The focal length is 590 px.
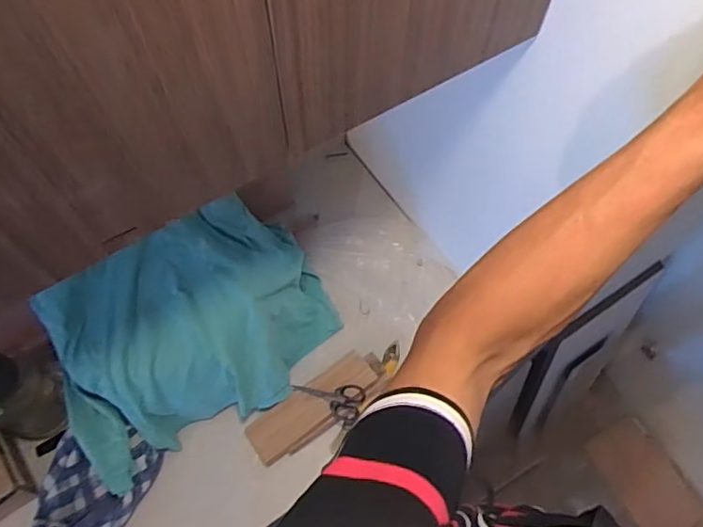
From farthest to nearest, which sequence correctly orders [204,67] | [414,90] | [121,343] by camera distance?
[121,343]
[414,90]
[204,67]

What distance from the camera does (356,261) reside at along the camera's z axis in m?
1.202

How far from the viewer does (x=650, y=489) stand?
1.915 metres

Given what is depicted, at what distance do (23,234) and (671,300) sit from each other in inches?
61.47

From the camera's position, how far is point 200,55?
405mm

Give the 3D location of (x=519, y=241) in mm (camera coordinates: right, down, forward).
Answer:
(105, -14, 360)

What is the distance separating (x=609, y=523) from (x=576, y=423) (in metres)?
1.581

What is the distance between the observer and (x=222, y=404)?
1.019 meters

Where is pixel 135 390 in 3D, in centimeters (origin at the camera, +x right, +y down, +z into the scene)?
(-33.4, 19.7, 93.2)

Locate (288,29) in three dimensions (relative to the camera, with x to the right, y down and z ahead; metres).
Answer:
(-0.046, -0.170, 0.430)

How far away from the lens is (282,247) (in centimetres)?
108.3

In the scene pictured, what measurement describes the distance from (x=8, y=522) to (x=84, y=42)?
927 mm

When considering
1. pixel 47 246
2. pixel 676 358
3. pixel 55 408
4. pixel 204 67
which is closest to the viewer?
pixel 204 67

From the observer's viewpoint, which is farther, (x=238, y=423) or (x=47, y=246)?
(x=238, y=423)

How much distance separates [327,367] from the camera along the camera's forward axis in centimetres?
108.7

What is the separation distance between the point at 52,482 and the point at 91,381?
0.564 feet

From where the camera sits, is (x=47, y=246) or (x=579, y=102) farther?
(x=579, y=102)

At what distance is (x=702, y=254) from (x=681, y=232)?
0.076 metres

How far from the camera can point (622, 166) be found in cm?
32.7

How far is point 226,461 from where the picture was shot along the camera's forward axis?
104.8 centimetres

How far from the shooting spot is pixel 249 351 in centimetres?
96.6

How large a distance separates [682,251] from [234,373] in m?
1.156
